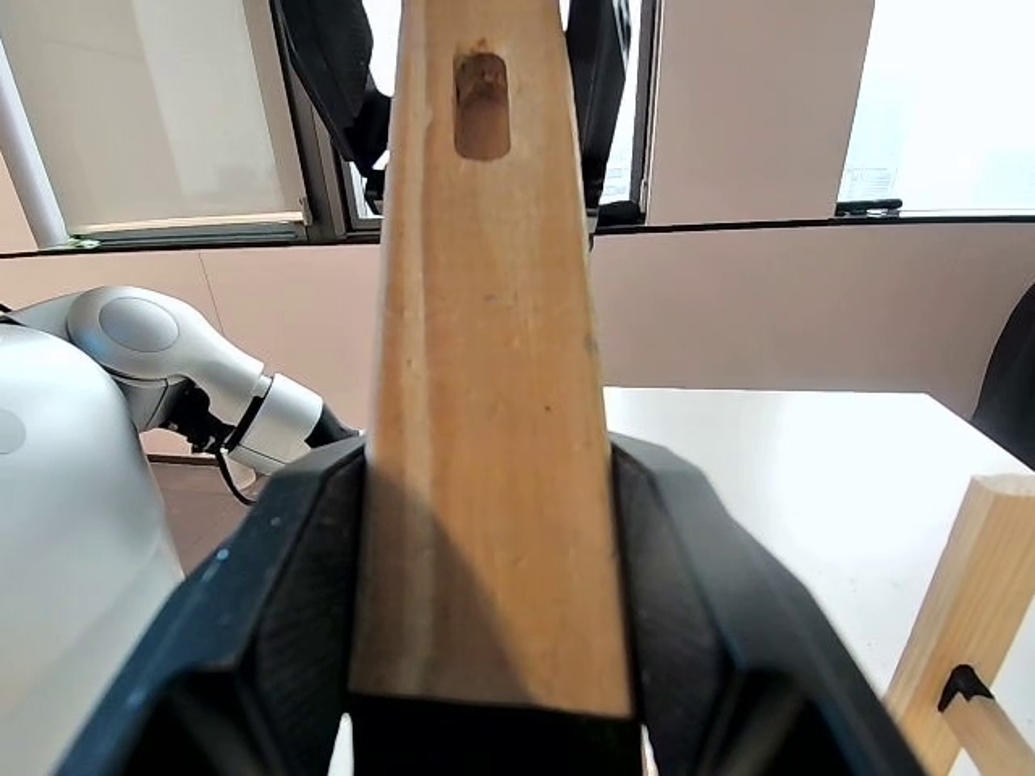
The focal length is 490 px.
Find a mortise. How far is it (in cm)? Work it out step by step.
Location: (479, 136)
Opposite edges: (456, 106), (508, 106)
Apparent size = 508 − 456 = 52 px
Actual size ≈ 1.1 cm
Depth = focal length × actual size / apparent size = 490 × 1.1 / 52 = 10.4 cm
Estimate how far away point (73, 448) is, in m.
0.271
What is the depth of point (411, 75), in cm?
10.9
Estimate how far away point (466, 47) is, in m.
0.111
